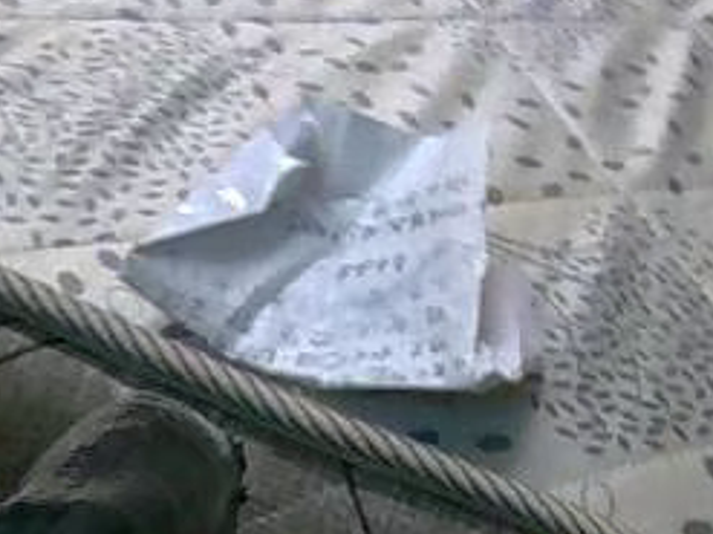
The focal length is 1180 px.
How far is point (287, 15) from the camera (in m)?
0.398
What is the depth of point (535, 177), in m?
0.372
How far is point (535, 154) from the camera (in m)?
0.382
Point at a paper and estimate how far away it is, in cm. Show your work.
Position in the image: (324, 261)
Edge pixels: (152, 235), (487, 251)
Apparent size = √((487 − 152)² + (251 − 235)²) = 335 px
Actual size ≈ 7.9 cm
Depth = focal length × actual size ÷ apparent size = 1180 × 7.9 ÷ 335 = 27.8 cm
